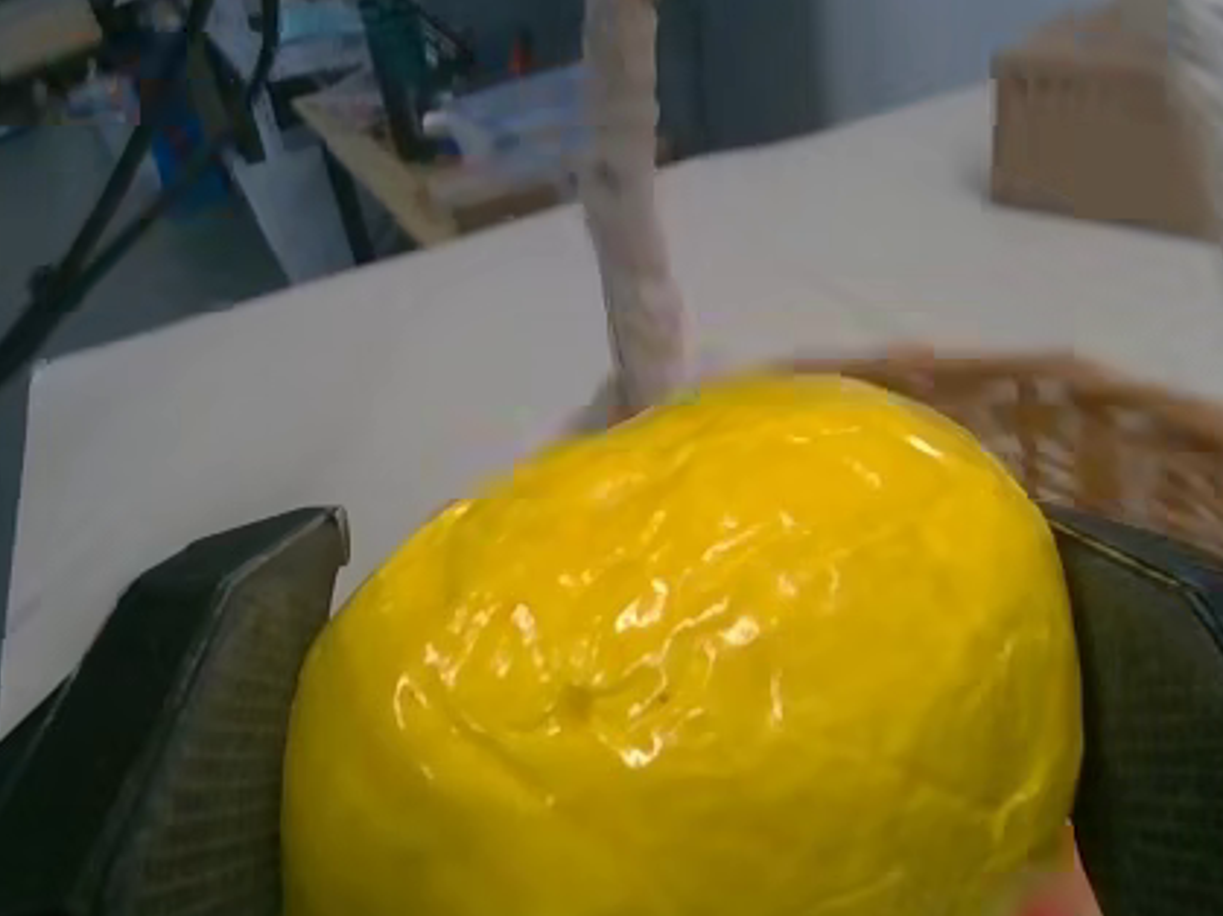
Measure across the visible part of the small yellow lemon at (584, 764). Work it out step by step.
True size ≈ 5.5 cm
Edge pixels: (287, 764), (1078, 764)
Size in the image = 1078 − 287 = 791 px
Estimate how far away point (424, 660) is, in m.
0.07
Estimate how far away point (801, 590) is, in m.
0.07
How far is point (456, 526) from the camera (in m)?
0.09
